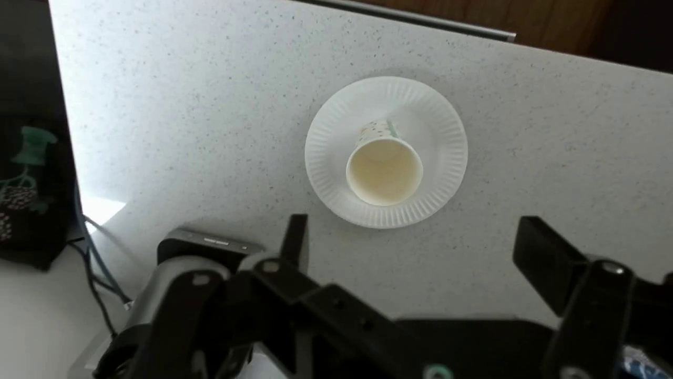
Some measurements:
Operator: Let's figure out how wide the round plate is. Use metres.
Robot: 0.223 meters.
Operator: What's the depth to the round plate, in metres?
Robot: 0.507 meters.
